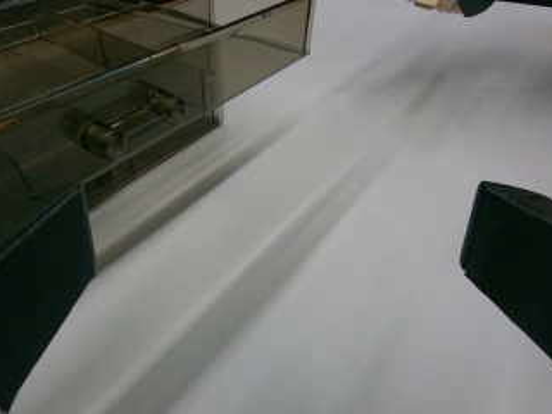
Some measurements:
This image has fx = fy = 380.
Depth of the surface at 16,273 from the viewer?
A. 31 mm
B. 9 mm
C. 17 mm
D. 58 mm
D. 58 mm
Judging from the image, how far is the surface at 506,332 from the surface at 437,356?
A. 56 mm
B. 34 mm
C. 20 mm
B. 34 mm
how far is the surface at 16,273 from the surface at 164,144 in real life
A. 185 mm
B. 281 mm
A. 185 mm
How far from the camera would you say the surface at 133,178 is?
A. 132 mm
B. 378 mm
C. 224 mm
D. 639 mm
C. 224 mm
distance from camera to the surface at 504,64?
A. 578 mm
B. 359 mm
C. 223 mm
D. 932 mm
B. 359 mm
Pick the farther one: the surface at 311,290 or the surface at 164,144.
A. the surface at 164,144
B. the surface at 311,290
A. the surface at 164,144
